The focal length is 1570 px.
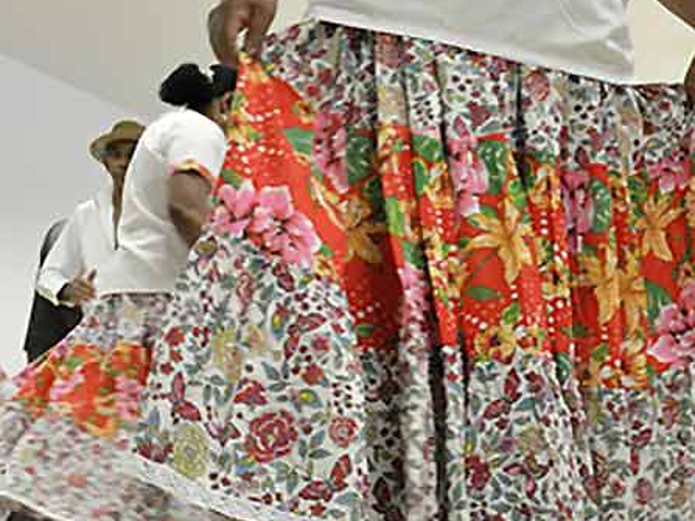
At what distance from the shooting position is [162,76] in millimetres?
10745

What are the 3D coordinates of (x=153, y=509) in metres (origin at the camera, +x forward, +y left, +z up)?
(3.61, 0.44, -0.56)

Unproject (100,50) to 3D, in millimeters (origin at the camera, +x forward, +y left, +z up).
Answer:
(10073, 1585, 1347)

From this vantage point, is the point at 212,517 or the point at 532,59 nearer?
the point at 532,59

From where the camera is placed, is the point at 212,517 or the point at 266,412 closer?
the point at 266,412

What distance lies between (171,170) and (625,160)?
202cm

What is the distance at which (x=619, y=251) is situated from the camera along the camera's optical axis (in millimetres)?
1936

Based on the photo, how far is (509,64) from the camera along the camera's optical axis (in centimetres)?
190

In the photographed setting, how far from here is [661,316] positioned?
1955 millimetres

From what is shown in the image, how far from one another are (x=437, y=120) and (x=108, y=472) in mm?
1912

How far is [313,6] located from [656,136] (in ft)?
1.58

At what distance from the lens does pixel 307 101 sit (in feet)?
6.09

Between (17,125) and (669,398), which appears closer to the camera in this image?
(669,398)

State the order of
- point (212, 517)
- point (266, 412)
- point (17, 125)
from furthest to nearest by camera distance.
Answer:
point (17, 125) → point (212, 517) → point (266, 412)

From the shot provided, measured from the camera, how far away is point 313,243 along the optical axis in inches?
69.0

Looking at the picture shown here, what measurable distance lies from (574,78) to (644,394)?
0.40 m

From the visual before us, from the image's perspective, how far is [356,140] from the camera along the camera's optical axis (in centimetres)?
185

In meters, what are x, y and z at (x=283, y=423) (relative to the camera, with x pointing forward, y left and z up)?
(1.66, 0.07, -0.17)

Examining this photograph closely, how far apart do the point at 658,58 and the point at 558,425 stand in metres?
8.05

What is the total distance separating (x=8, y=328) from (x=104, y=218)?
445 cm

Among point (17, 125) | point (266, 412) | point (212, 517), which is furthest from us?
point (17, 125)

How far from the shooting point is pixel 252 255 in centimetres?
173

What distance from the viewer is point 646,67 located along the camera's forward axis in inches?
387
